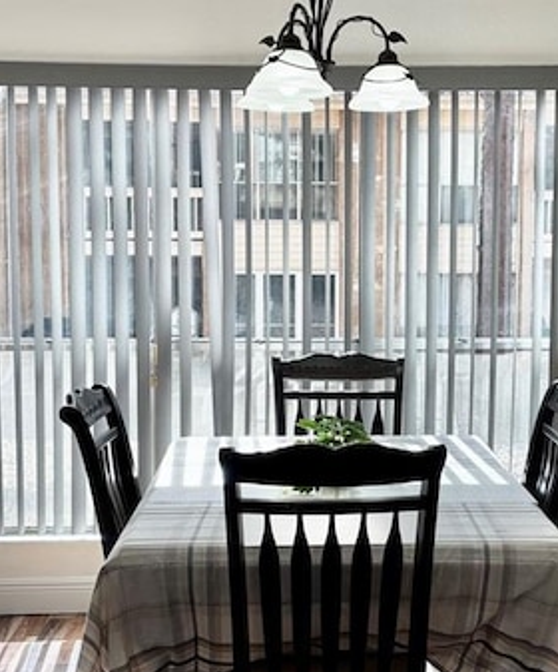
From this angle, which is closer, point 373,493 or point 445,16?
point 373,493

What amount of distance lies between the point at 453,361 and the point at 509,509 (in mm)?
1838

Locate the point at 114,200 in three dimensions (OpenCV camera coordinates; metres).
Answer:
(-0.63, -0.52, 4.99)

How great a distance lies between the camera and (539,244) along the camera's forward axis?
4988 mm

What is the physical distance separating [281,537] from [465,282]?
7.55 feet

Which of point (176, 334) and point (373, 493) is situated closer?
point (373, 493)

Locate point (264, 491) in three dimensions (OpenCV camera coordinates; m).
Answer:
(-0.04, 0.40, 3.26)

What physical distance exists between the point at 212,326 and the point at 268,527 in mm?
2498

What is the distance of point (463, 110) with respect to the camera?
16.2 feet

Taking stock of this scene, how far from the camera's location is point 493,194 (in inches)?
196

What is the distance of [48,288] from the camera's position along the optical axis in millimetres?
5028

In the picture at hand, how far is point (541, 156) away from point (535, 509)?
2123mm

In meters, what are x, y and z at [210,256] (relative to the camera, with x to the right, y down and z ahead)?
(-0.26, -0.31, 5.01)

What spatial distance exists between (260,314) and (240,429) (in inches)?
18.2

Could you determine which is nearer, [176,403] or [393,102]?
[393,102]

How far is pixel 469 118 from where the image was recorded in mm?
4942

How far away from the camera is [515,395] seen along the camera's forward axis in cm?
500

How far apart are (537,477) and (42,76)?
246 cm

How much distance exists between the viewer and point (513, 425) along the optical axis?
5024mm

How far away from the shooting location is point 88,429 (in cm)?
313

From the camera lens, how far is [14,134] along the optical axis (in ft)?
16.4
